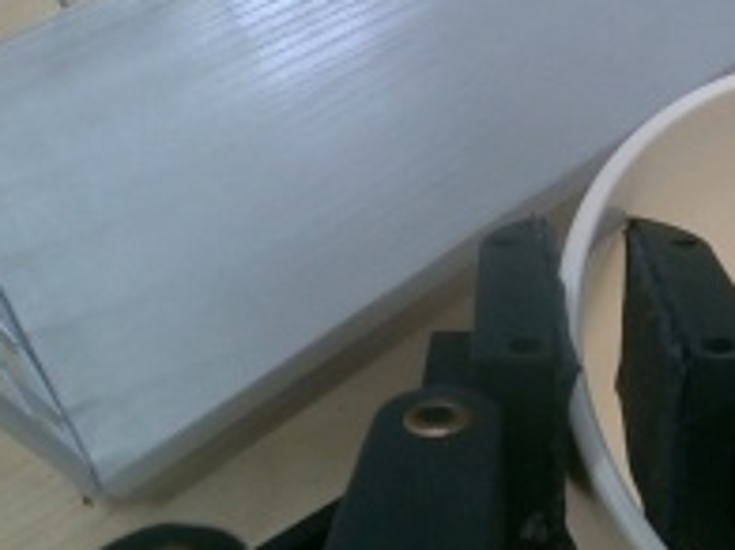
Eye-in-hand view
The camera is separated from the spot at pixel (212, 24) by 10.1 in.
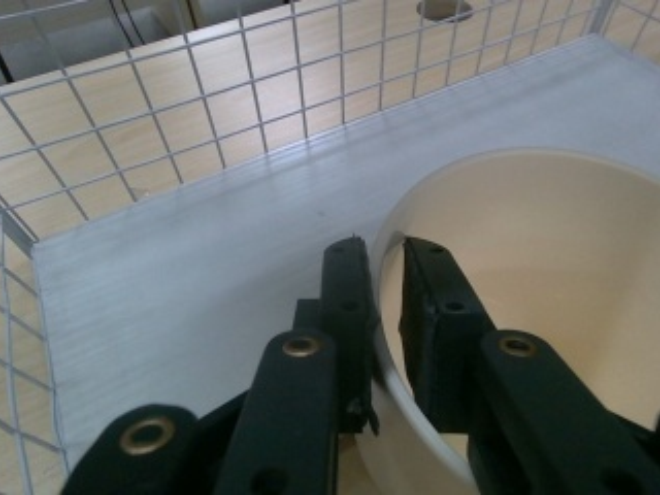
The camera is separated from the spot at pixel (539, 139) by 10.1 in.
